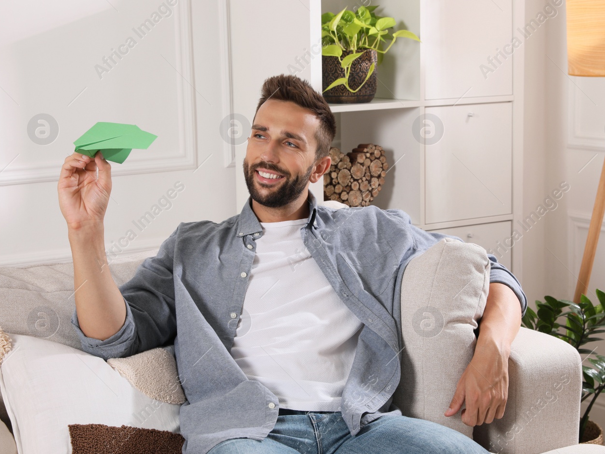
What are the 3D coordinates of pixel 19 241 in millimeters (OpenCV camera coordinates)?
(-908, 48, 2348)

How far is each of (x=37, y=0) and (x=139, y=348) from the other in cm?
126

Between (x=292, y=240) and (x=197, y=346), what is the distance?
1.26 ft

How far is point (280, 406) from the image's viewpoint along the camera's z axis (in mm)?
1541

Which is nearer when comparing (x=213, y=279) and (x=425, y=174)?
(x=213, y=279)

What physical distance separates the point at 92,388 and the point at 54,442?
13 cm

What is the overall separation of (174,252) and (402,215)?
0.63 meters

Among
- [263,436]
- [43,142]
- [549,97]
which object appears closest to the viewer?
[263,436]

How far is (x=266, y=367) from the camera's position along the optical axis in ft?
5.29

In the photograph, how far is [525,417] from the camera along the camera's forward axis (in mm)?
1624

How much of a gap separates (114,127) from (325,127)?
2.10ft

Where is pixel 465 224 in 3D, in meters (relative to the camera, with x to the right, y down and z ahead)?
(0.61, -0.01, 2.69)

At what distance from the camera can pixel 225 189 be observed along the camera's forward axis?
2.64m

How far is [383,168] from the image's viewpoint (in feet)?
8.67

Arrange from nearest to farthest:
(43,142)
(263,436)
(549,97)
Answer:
(263,436)
(43,142)
(549,97)

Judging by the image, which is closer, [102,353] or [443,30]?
[102,353]

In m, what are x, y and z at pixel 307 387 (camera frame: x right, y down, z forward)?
(0.01, 0.35, 1.58)

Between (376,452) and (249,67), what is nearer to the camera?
(376,452)

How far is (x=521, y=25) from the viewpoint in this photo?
2.67 metres

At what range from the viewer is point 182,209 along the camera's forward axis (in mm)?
2584

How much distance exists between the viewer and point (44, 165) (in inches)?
92.1

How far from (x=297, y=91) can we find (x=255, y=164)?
226mm

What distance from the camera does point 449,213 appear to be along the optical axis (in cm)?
267
